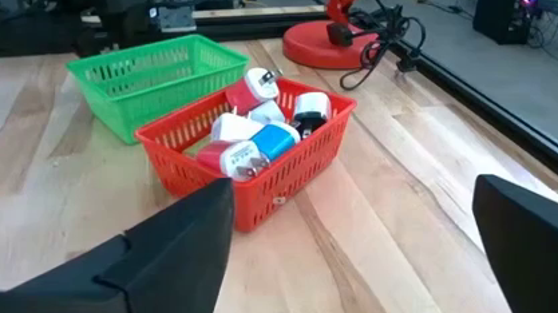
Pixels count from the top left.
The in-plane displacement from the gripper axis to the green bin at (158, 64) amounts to 203 mm to the left and 51 mm down.
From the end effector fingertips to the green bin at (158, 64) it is 447 mm.
